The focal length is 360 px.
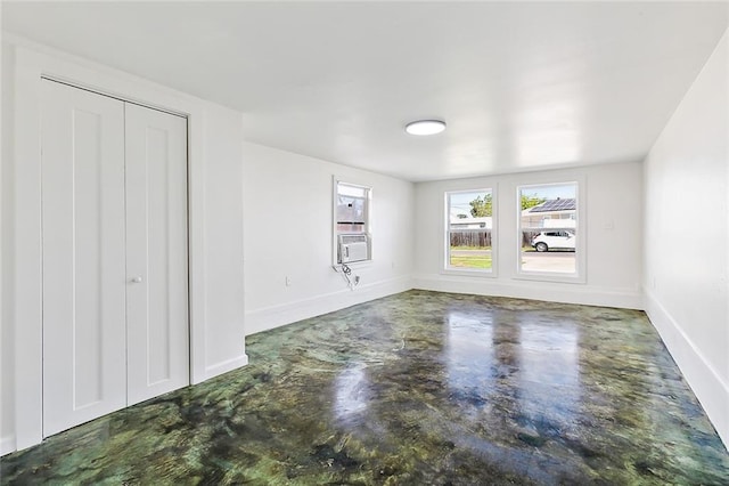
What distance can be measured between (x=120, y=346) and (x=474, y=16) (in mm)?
2986

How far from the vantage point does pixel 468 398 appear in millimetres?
2643

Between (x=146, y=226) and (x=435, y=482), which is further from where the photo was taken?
(x=146, y=226)

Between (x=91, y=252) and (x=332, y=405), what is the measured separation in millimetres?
1912

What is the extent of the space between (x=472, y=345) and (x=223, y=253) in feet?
8.82

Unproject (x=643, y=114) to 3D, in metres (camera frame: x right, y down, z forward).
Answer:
(2.56, -1.18, 3.32)

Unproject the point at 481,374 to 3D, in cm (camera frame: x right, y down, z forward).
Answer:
(100, 112, 309)

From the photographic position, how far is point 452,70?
7.95 feet

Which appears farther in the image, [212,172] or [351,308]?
[351,308]

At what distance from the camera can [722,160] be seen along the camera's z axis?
6.92 ft

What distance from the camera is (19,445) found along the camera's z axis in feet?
6.68

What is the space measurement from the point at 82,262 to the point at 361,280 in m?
4.31

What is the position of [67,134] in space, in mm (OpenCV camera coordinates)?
(-1858, -681, 2262)

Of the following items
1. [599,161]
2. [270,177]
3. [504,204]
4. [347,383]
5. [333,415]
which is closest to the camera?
[333,415]

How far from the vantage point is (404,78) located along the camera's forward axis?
2.54 metres

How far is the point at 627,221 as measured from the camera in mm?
5660

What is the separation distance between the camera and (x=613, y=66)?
2363 millimetres

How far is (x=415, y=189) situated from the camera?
7.71m

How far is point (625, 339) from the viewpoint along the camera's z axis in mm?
4031

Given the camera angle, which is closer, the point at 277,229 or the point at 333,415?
the point at 333,415

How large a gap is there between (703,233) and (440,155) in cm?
307

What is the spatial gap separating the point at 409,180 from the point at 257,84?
16.5 feet

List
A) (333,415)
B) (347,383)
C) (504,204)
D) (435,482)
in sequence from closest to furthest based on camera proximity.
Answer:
(435,482) < (333,415) < (347,383) < (504,204)
